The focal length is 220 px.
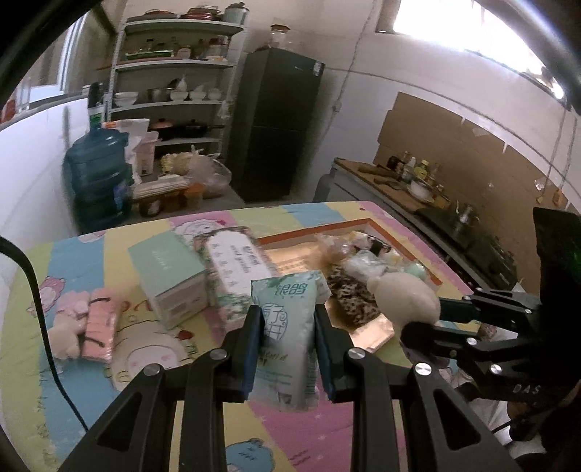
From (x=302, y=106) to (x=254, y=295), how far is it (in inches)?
79.35

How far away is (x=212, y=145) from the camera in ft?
5.79

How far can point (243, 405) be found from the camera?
182mm

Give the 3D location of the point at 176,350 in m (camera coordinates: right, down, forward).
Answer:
(-0.122, 0.106, 0.206)

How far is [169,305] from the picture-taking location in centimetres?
20.0

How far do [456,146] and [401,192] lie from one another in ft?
1.90

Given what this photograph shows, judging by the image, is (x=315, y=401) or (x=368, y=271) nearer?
(x=315, y=401)

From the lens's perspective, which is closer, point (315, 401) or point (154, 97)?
point (315, 401)

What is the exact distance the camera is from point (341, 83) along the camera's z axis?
1.55 meters

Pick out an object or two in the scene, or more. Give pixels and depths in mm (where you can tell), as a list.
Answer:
- small plush [65,340]
- pale green tissue pack [287,327]: 102 mm
- long floral tissue pack [236,269]: 242 mm
- dark fridge [276,123]: 1671 mm
- water jug [98,178]
- mint-green box [167,276]: 201 mm

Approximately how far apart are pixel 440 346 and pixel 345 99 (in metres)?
2.11

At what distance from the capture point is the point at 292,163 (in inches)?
80.73

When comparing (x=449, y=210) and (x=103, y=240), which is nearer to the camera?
(x=103, y=240)

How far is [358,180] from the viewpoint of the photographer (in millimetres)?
1125

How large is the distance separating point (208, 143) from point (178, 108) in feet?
1.51

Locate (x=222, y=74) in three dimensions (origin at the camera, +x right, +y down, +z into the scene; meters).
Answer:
(-0.588, -1.586, 1.440)

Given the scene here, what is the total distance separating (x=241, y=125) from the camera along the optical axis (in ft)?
5.59

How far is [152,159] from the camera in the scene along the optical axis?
1.05m
